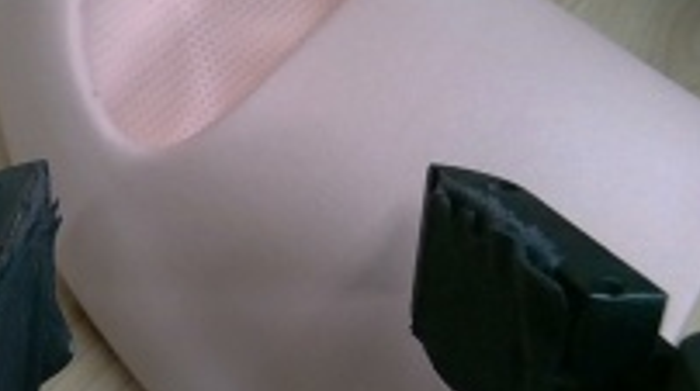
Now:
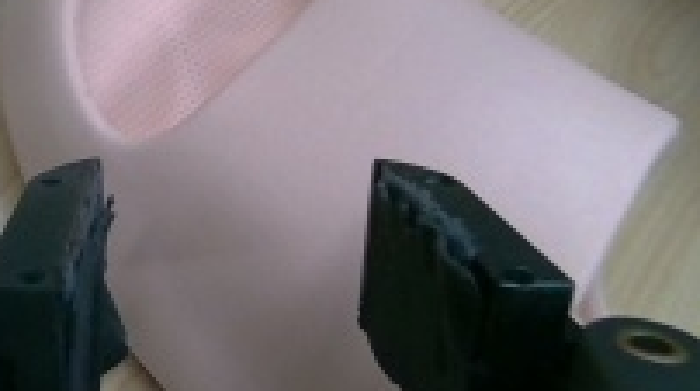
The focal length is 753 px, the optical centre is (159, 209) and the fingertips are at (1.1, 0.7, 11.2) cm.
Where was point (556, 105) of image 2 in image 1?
[639, 126]
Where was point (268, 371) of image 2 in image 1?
out of view
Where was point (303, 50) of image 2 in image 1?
[345, 47]
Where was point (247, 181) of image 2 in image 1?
[280, 200]
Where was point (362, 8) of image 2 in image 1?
out of view
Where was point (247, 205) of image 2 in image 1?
[279, 228]
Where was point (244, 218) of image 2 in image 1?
[274, 242]
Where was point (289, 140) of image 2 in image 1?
[329, 154]
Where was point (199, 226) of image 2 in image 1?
[221, 249]
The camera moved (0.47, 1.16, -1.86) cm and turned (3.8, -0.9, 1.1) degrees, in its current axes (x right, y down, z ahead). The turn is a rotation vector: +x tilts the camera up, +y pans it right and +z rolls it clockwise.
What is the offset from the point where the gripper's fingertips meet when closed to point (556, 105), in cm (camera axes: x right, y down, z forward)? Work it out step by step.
In image 1: (639, 126)
Lens distortion: small
Without the rotation = (639, 126) rotated by (-3.8, 0.9, -1.1) degrees = (652, 166)
Shift in x = 652 - 556 = 96 px
Pixels from centre = 652 - 159 = 493 px
Depth = (focal length * move right - pixels from centre * move ahead) / shift = (753 * 0.47 - 493 * (-1.86)) / 96 = (353.91 - (-916.98)) / 96 = 1270.89 / 96 = 13.2 cm
Right of the camera = (x - centre x) * depth / focal length = (556 - 159) * 13.2 / 753 = 7.0 cm
Down from the camera = (y - centre y) * depth / focal length = (105 - 209) * 13.2 / 753 = -1.8 cm
Offset = (right, down, depth) - fingertips = (7.0, -1.8, 13.2) - (1.1, 0.7, 11.2) = (5.9, -2.5, 2.0) cm
Between the fingers? no
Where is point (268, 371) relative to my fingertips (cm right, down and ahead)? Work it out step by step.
In image 1: out of view, so can't triangulate
Estimated depth ≈ 13.5 cm
Right of the camera = (x - centre x) * depth / focal length = (268 - 159) * 13.5 / 753 = 2.0 cm
Down from the camera = (y - centre y) * depth / focal length = (371 - 209) * 13.5 / 753 = 2.9 cm
Offset = (right, down, depth) - fingertips = (2.0, 2.9, 13.5) - (1.1, 0.7, 11.2) = (0.9, 2.2, 2.3) cm
Between the fingers? no
